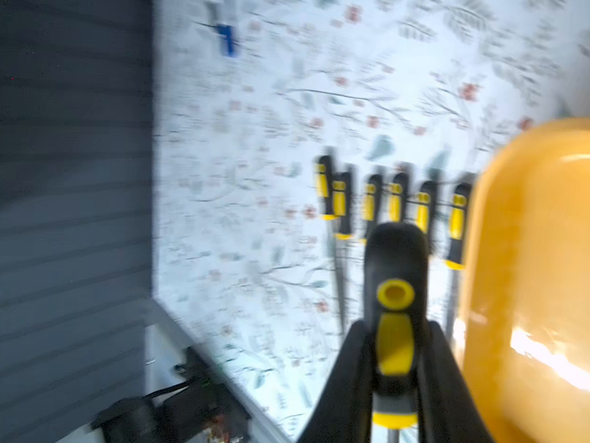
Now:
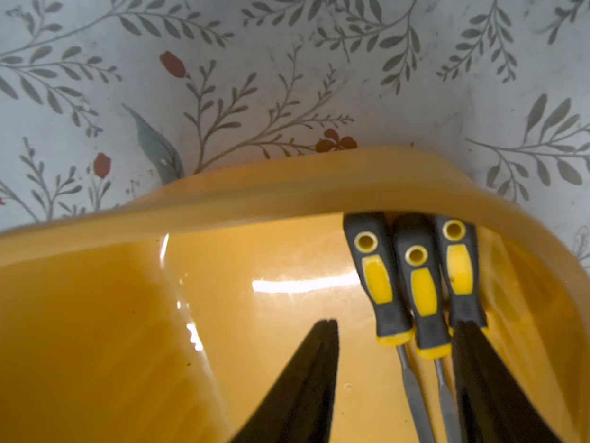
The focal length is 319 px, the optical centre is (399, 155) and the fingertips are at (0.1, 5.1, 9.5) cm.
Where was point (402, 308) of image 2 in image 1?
out of view
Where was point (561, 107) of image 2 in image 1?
out of view
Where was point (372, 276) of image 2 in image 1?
out of view
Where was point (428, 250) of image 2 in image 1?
out of view
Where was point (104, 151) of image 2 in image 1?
[532, 116]
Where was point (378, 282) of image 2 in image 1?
out of view
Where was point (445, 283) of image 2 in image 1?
out of view
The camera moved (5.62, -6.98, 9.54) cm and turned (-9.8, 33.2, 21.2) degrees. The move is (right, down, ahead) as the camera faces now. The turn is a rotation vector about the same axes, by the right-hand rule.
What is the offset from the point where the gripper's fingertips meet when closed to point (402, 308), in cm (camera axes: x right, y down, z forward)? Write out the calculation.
Same point in image 1: out of view, so can't triangulate
Depth ≈ 12.9 cm
Right of the camera ≈ 0.1 cm
Down from the camera ≈ 5.8 cm
From the fingertips = (right, down, depth) - fingertips = (0.1, 5.8, 12.9) - (0.1, 5.1, 9.5) = (0.0, 0.7, 3.4) cm
Is that point where the fingertips would close? no
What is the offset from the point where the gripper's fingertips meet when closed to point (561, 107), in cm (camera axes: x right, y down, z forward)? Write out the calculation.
Same point in image 1: out of view, so can't triangulate
Depth ≈ 12.3 cm
Right of the camera ≈ 6.3 cm
Down from the camera ≈ -1.7 cm
From the fingertips = (right, down, depth) - fingertips = (6.3, -1.7, 12.3) - (0.1, 5.1, 9.5) = (6.2, -6.8, 2.8) cm
Is that point where the fingertips would close? no
